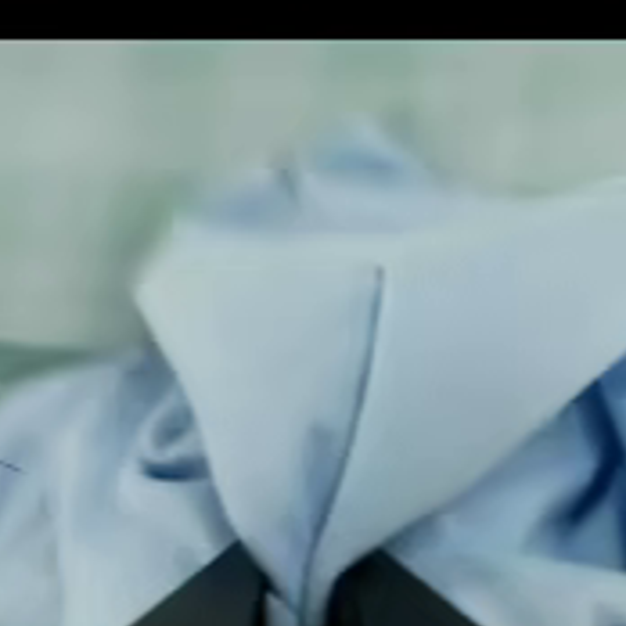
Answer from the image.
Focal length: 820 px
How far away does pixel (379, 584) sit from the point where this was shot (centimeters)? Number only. 15.2
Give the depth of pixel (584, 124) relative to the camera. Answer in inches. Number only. 11.5
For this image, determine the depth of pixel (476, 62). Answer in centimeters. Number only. 30.2
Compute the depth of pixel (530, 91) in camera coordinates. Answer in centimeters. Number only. 29.7
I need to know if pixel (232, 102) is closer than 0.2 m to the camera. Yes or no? no
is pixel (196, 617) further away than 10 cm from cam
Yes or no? yes
